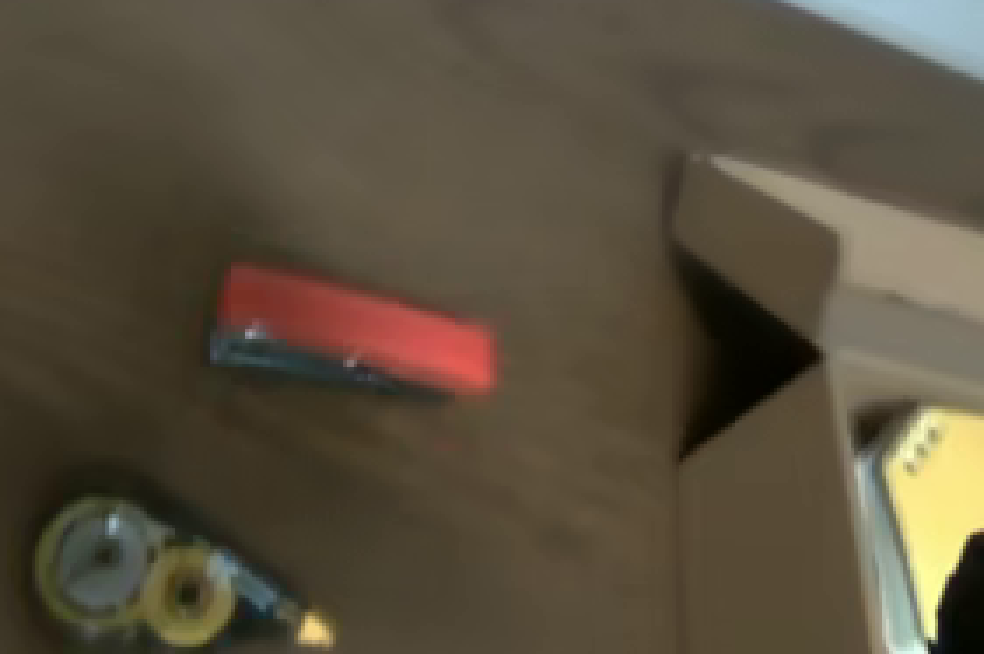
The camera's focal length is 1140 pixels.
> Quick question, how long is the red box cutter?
approximately 10.0cm
